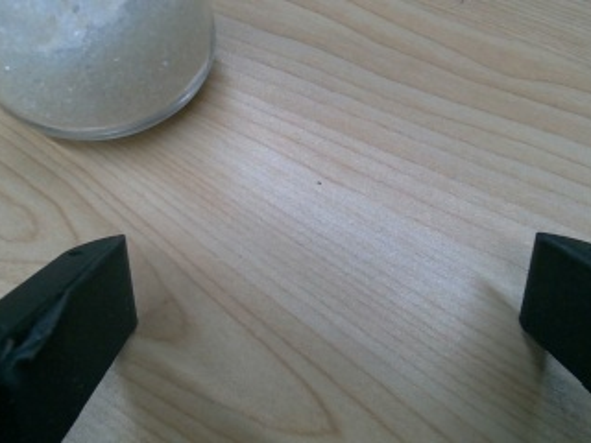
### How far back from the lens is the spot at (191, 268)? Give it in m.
0.136 metres

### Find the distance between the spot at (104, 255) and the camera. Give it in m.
0.080 metres

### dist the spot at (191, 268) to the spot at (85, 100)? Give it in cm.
6.4 centimetres

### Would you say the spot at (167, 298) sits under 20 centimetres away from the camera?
Yes

